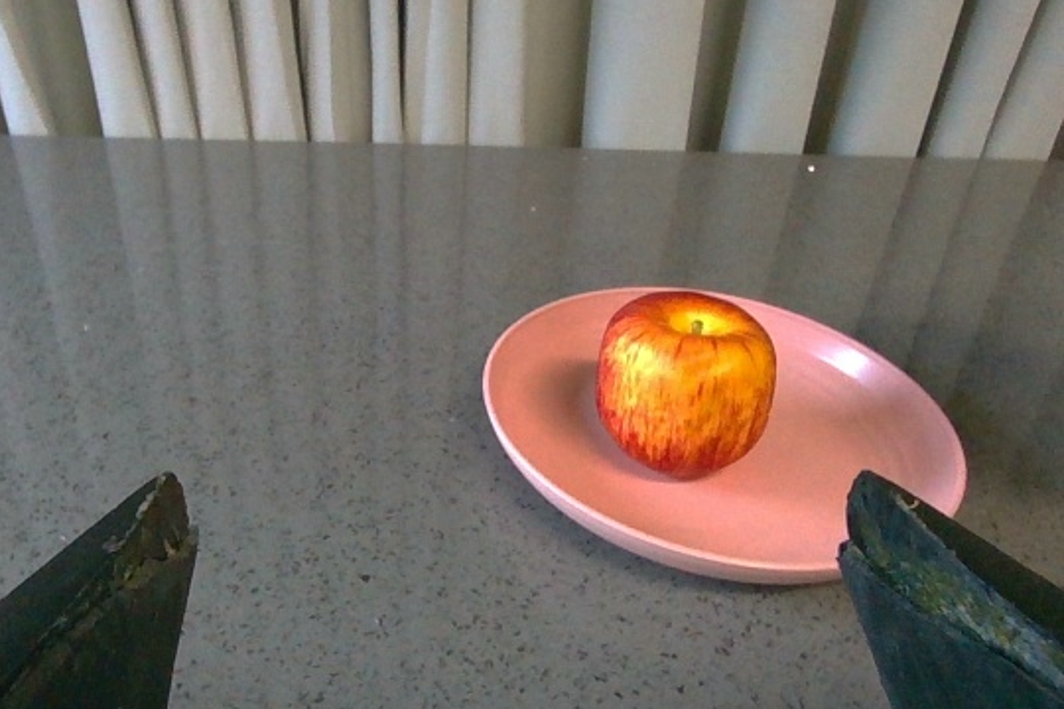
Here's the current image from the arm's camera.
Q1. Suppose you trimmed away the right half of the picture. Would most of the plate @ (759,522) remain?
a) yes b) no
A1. b

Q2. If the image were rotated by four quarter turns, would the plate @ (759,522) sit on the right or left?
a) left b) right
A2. b

